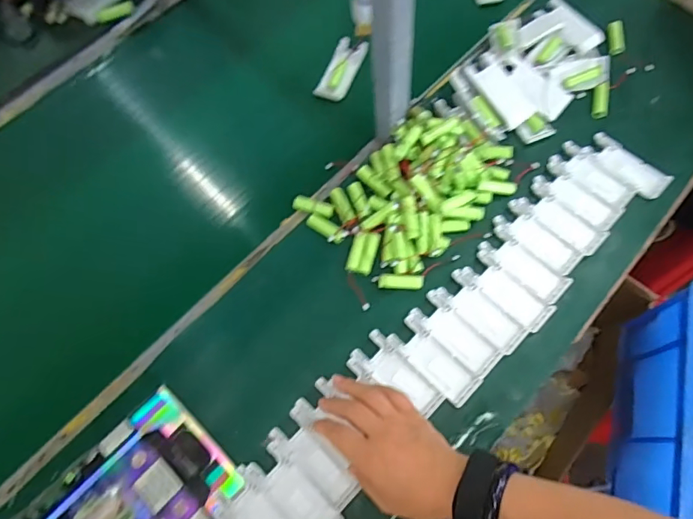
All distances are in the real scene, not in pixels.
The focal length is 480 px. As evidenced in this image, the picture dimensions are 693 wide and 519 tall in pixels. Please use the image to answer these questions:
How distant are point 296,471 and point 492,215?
0.366m

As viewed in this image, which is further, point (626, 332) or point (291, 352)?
point (626, 332)

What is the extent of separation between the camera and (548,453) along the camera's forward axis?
37.76 inches

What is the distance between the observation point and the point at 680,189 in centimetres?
57.2

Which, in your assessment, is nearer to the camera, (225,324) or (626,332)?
(225,324)

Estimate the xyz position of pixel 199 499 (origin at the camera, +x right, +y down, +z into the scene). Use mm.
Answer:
(-148, 244, 502)

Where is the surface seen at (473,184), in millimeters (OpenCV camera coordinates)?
(156, -93, 579)

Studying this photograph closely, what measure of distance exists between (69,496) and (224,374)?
0.625 ft

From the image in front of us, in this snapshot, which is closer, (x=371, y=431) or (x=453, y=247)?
(x=371, y=431)

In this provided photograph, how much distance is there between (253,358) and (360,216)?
206 mm

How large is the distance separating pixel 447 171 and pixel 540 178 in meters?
0.123

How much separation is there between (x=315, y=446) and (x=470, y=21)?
27.04 inches

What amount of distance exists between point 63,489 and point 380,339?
36.0 cm

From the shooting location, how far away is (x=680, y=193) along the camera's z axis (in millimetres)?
571

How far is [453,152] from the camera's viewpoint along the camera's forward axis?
57.0 cm

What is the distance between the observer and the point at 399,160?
0.583 metres

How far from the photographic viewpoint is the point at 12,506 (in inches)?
20.59

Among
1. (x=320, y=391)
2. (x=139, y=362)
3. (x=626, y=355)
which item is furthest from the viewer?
(x=626, y=355)

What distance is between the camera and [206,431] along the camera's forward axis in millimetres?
528

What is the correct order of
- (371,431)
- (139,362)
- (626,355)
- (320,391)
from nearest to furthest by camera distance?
(371,431) < (320,391) < (139,362) < (626,355)

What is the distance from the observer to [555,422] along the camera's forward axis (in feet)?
3.301

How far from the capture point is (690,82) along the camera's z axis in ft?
2.117

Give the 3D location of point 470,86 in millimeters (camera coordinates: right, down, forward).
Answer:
(165, -230, 624)
